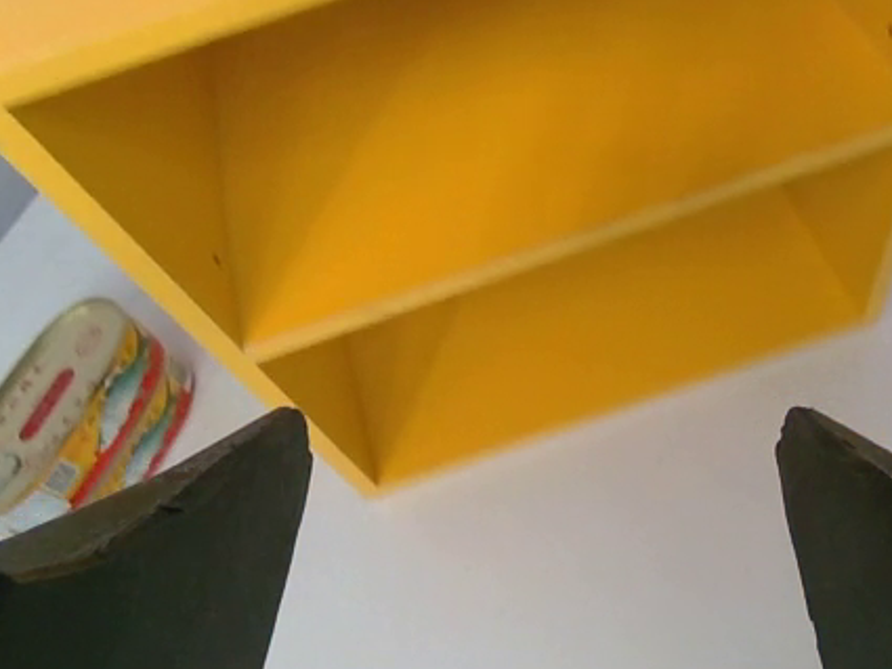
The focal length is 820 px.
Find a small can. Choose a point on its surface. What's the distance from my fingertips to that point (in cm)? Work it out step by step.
Where the fingertips would meet: at (542, 424), depth: about 14.9 cm
Small can: at (87, 416), depth: about 49.0 cm
Ahead = object depth - fingertip depth = 49.0 - 14.9 = 34.1 cm
Right of the fingertips: about -27.9 cm
Down from the fingertips: about 3.5 cm
Distance = sqrt(ahead^2 + right^2 + down^2) = sqrt(34.1^2 + (-27.9)^2 + 3.5^2) = 44.2 cm
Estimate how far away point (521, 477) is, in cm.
51.4
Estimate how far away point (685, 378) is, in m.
0.521
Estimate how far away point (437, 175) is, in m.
0.395
